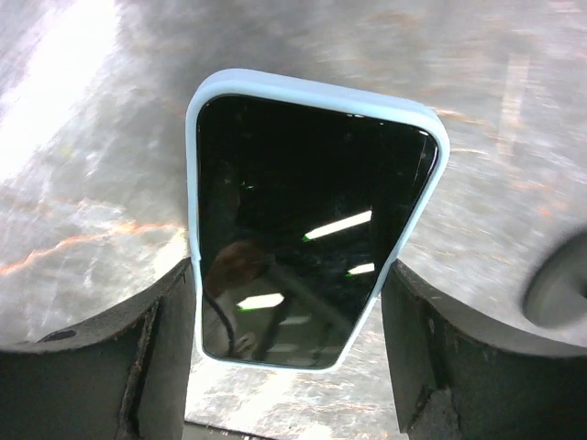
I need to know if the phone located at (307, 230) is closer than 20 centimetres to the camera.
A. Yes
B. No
A.
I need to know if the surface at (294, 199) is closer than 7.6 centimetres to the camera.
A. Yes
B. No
B.
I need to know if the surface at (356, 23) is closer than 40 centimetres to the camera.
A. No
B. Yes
B.
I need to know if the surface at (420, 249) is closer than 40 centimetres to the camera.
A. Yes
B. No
A.
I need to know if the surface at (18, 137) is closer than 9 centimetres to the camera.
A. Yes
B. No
B.
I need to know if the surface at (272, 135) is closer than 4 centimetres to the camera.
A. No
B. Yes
A.
